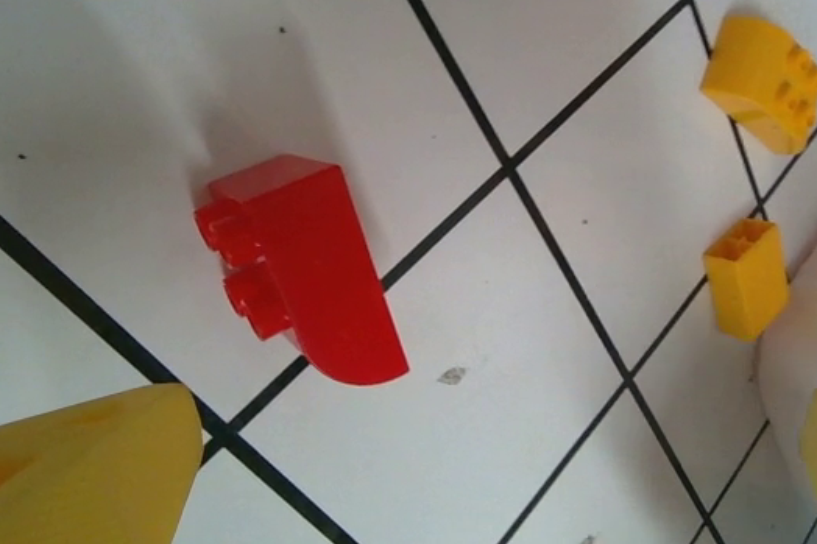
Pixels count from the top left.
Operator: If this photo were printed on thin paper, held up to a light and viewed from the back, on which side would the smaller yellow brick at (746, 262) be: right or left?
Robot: Left
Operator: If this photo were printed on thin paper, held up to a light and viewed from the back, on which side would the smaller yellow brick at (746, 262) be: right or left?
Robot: Left
